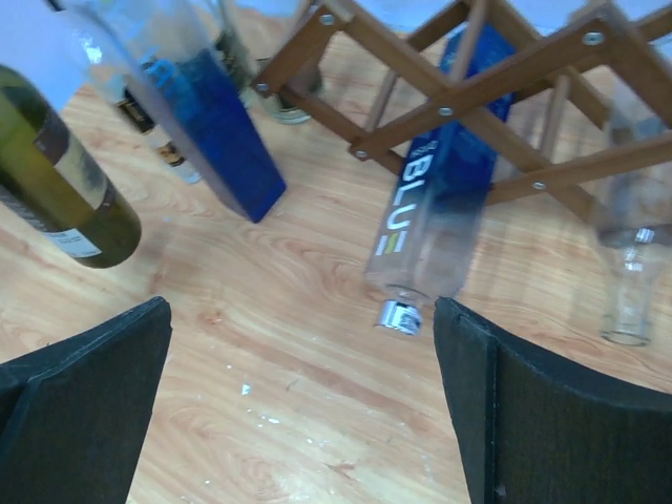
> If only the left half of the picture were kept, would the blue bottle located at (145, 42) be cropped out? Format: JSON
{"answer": "no"}
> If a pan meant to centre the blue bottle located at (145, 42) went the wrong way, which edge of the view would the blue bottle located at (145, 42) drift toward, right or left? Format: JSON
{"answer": "left"}
